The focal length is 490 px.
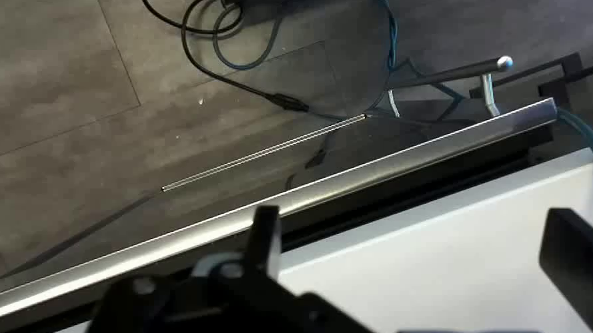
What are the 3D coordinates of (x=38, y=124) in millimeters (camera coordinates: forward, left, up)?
(1296, 665, 107)

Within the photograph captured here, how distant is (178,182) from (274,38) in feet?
1.501

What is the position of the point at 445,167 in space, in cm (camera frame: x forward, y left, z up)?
(36.6, -11.3, -0.1)

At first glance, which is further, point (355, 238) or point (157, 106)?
point (157, 106)

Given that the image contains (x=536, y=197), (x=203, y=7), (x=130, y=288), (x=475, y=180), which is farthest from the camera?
(x=203, y=7)

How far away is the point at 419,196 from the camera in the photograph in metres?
0.368

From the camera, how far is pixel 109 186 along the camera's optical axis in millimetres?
1316

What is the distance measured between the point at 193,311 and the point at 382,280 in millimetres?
241

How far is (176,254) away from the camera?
1.275 ft

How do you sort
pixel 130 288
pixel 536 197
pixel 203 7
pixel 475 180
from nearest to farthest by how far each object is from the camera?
pixel 130 288 → pixel 536 197 → pixel 475 180 → pixel 203 7

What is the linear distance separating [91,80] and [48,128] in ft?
0.562

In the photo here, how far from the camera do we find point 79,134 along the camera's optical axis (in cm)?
129.7

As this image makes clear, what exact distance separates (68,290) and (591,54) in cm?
137.7

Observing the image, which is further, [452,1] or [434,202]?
[452,1]

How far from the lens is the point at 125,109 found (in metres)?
1.286

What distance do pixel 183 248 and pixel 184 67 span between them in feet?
3.143

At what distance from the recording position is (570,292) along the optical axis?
13.8 cm

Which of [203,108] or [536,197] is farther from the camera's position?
[203,108]

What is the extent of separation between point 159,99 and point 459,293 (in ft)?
3.575

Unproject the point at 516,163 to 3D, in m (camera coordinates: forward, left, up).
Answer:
(0.362, -0.166, 0.002)

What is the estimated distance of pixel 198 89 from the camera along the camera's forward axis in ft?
4.188

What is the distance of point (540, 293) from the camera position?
0.330m

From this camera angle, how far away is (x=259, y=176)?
51.31 inches
